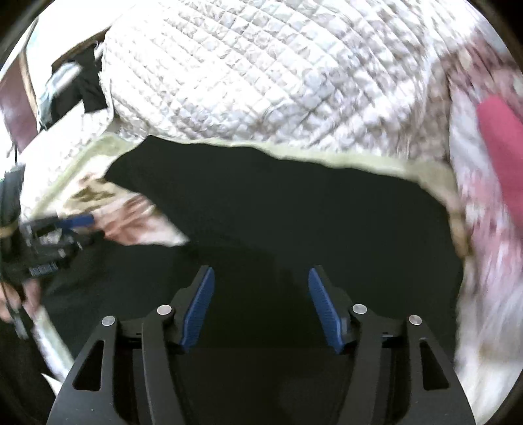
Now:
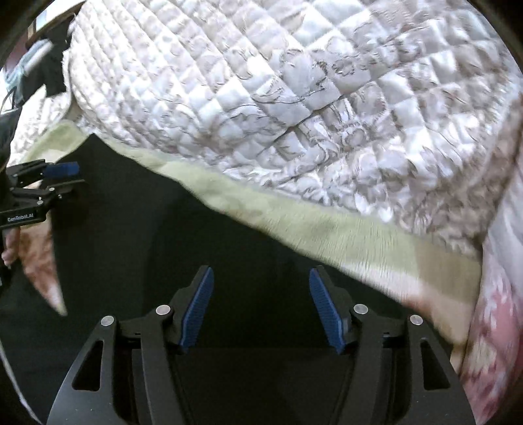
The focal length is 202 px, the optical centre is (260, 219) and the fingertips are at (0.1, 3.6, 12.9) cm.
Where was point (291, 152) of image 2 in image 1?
[313, 126]
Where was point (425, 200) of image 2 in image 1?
[398, 139]
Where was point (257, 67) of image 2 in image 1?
[289, 78]
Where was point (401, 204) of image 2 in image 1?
[385, 144]
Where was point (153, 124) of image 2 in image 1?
[212, 121]
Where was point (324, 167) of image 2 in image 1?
[334, 131]
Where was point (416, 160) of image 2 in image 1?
[384, 115]
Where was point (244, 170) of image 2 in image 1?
[283, 144]
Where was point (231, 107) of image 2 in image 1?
[276, 102]
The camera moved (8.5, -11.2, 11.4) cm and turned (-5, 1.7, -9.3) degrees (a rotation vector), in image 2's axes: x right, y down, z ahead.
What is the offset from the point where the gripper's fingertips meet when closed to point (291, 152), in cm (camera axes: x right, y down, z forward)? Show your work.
In image 1: (313, 126)
Lens distortion: too large to triangulate
Depth ≈ 21.3 cm
Right of the camera ≈ 3.4 cm
Down from the camera ≈ -7.3 cm
Offset = (right, down, depth) - fingertips = (3.4, -7.3, 21.3) - (0.1, 3.6, 12.9) = (3.3, -10.9, 8.4) cm
If I closed now, would that point be between the fingertips? no
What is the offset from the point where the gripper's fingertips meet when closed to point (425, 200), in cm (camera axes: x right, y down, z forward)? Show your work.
In image 1: (398, 139)
Lens distortion: too large to triangulate
Depth ≈ 18.0 cm
Right of the camera ≈ 19.7 cm
Down from the camera ≈ -2.3 cm
Offset = (right, down, depth) - fingertips = (19.7, -2.3, 18.0) - (0.1, 3.6, 12.9) = (19.6, -5.9, 5.1) cm
If I closed now, would that point be between the fingertips? no
